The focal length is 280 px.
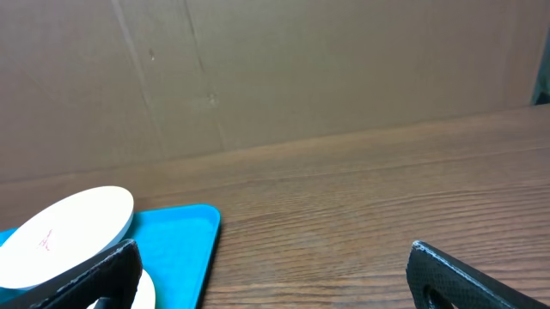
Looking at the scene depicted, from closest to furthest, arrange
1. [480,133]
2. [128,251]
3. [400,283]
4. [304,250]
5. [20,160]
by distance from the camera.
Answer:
[128,251] < [400,283] < [304,250] < [480,133] < [20,160]

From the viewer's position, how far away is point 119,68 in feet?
1.932

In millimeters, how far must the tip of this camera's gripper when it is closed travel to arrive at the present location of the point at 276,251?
265

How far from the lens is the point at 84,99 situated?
623mm

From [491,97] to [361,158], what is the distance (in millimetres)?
328

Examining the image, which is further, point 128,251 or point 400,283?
point 400,283

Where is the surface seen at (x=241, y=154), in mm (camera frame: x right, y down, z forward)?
(-68, 1, 624)

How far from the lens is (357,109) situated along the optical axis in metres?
0.602

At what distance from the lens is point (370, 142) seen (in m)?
0.564

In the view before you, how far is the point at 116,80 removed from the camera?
601 mm

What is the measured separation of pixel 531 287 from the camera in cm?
24.9

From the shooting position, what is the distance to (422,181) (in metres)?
0.416

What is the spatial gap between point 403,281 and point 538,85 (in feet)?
1.860

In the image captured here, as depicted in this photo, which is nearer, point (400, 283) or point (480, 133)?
point (400, 283)

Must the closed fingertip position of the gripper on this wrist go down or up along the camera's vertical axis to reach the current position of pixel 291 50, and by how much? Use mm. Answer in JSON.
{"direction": "up", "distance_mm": 242}

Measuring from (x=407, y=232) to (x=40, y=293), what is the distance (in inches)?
13.87

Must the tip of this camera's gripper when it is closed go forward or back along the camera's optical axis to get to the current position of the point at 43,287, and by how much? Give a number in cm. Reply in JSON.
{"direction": "back", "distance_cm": 3.3}

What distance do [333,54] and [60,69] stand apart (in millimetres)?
583

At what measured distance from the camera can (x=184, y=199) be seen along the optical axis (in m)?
0.493

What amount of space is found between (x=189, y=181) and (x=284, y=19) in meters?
0.366

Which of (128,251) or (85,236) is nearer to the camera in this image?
(128,251)

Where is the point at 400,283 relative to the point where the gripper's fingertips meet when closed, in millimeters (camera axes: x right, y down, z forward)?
(128, 95, 181)

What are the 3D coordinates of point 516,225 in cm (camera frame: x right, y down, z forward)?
(27.6, 8.2, 31.3)

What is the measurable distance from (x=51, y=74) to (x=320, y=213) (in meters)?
0.643

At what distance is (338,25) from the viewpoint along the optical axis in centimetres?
53.3

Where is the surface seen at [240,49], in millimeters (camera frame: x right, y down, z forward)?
(-65, -210, 562)

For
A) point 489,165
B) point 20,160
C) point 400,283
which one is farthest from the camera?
point 20,160
